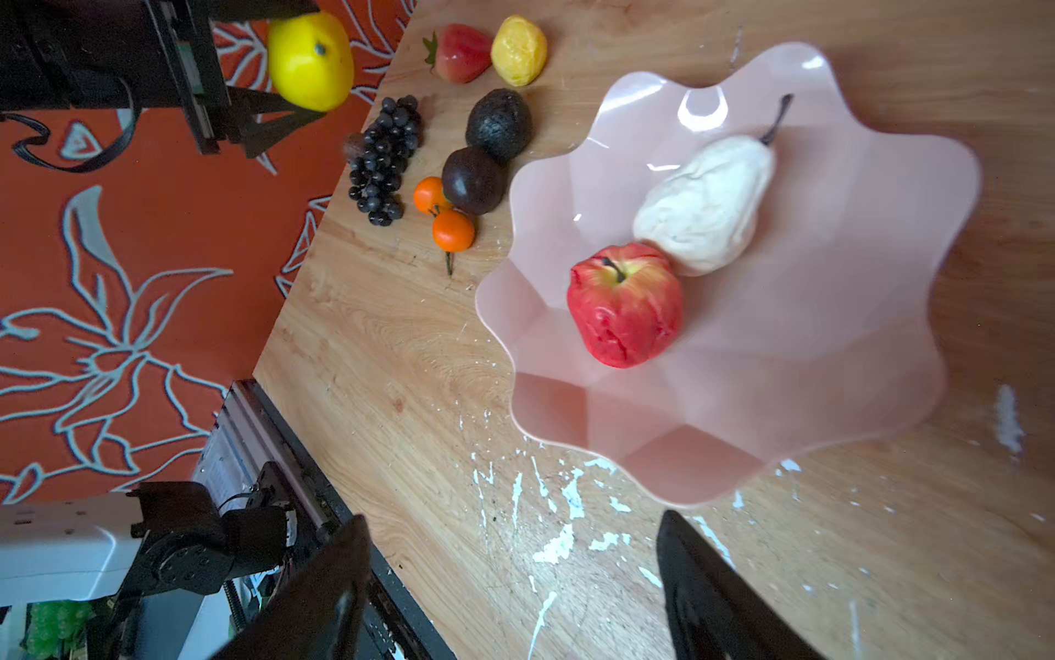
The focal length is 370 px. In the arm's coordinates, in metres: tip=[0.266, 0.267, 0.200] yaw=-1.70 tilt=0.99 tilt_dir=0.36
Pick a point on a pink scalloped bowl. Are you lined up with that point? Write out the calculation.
Pink scalloped bowl: pixel (800, 363)
Going straight down, the gripper lands at: (646, 499)
Offset right in the picture ≈ 0.076 m
Offset up in the picture ≈ 0.062 m
Picture right, in the arm's axes = (cos(yaw), sin(yaw)) = (cos(-1.70), sin(-1.70)) = (-0.129, -0.992)
Picture up, in the arm's axes = (-sin(yaw), cos(yaw)) = (0.992, -0.129)
Move = offset right × picture right + offset up × picture up = 0.076 × (-0.129, -0.992) + 0.062 × (0.992, -0.129) = (0.052, -0.083) m
New position = tip + move = (0.266, 0.267) + (0.052, -0.083) = (0.318, 0.184) m
Length of the move = √(0.052² + (-0.083)²) = 0.098 m
Lined up (within 0.02 m)? 0.098 ≥ 0.02, so no
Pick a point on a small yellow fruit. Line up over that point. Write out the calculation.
Small yellow fruit: pixel (518, 53)
Going straight down, the gripper lands at: (646, 499)
Offset right in the picture ≈ -0.085 m
Offset up in the picture ≈ 0.384 m
Picture right, in the arm's axes = (cos(yaw), sin(yaw)) = (cos(-1.70), sin(-1.70)) = (-0.129, -0.992)
Picture up, in the arm's axes = (-sin(yaw), cos(yaw)) = (0.992, -0.129)
Move = offset right × picture right + offset up × picture up = -0.085 × (-0.129, -0.992) + 0.384 × (0.992, -0.129) = (0.392, 0.035) m
New position = tip + move = (0.266, 0.267) + (0.392, 0.035) = (0.658, 0.302) m
Length of the move = √(0.392² + 0.035²) = 0.394 m
Lined up to begin with (within 0.02 m)? 0.394 ≥ 0.02, so no
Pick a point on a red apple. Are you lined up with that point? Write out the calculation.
Red apple: pixel (624, 292)
Going straight down, the gripper lands at: (646, 499)
Offset right in the picture ≈ 0.002 m
Offset up in the picture ≈ 0.101 m
Picture right, in the arm's axes = (cos(yaw), sin(yaw)) = (cos(-1.70), sin(-1.70)) = (-0.129, -0.992)
Picture up, in the arm's axes = (-sin(yaw), cos(yaw)) = (0.992, -0.129)
Move = offset right × picture right + offset up × picture up = 0.002 × (-0.129, -0.992) + 0.101 × (0.992, -0.129) = (0.100, -0.015) m
New position = tip + move = (0.266, 0.267) + (0.100, -0.015) = (0.366, 0.252) m
Length of the move = √(0.100² + (-0.015)²) = 0.101 m
Lined up (within 0.02 m)? 0.101 ≥ 0.02, so no
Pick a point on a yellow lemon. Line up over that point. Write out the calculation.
Yellow lemon: pixel (309, 51)
Going straight down, the gripper lands at: (646, 499)
Offset right in the picture ≈ -0.175 m
Offset up in the picture ≈ 0.289 m
Picture right, in the arm's axes = (cos(yaw), sin(yaw)) = (cos(-1.70), sin(-1.70)) = (-0.129, -0.992)
Picture up, in the arm's axes = (-sin(yaw), cos(yaw)) = (0.992, -0.129)
Move = offset right × picture right + offset up × picture up = -0.175 × (-0.129, -0.992) + 0.289 × (0.992, -0.129) = (0.309, 0.136) m
New position = tip + move = (0.266, 0.267) + (0.309, 0.136) = (0.575, 0.403) m
Length of the move = √(0.309² + 0.136²) = 0.338 m
Lined up to begin with (within 0.02 m)? 0.338 ≥ 0.02, so no
